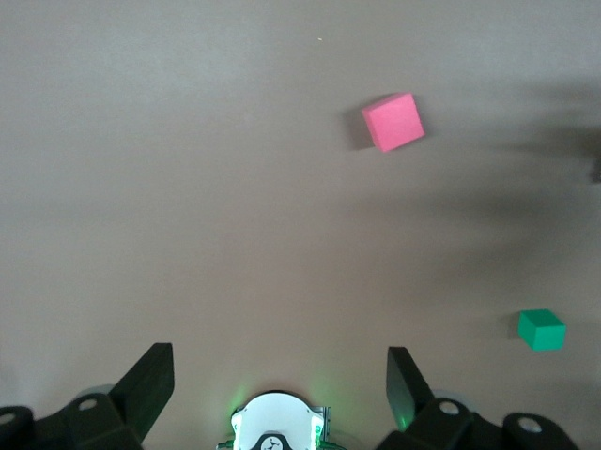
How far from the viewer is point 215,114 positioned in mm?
537

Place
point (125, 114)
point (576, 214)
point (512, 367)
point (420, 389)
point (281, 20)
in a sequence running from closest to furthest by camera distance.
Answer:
point (420, 389) → point (281, 20) → point (125, 114) → point (576, 214) → point (512, 367)

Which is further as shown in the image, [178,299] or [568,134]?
[178,299]

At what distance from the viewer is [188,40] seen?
0.50m

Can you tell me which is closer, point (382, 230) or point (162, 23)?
point (162, 23)

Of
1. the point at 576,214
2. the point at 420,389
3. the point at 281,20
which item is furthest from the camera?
the point at 576,214

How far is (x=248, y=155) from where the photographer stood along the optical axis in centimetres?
55.9

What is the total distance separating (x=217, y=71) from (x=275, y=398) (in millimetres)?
596

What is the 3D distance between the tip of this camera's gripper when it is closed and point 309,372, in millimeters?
587

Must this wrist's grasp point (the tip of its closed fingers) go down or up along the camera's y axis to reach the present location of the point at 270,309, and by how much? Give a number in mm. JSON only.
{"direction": "down", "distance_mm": 84}

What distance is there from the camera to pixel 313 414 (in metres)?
0.73

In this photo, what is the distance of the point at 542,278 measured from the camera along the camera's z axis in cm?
63.1

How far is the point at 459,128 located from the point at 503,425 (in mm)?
519

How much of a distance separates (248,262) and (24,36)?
0.45 m

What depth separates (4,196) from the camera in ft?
1.92

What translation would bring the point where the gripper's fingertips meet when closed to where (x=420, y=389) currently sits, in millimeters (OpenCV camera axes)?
(48, -11, -49)

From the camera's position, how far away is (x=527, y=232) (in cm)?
60.0

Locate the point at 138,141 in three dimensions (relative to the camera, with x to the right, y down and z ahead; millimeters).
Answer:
(-251, -134, 552)

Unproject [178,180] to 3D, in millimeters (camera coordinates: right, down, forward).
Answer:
(-197, -77, 574)

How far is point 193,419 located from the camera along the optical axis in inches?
29.82

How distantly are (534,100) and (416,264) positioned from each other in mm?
303

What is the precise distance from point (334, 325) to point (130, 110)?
0.49m

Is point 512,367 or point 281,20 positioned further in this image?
point 512,367

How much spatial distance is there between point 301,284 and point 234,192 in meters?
0.20

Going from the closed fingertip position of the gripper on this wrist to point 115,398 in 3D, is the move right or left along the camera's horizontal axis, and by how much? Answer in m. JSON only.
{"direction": "left", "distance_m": 0.049}

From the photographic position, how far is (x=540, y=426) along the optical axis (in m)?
0.09

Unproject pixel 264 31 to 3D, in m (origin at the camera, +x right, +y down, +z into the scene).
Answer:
(-0.054, -0.272, 0.497)
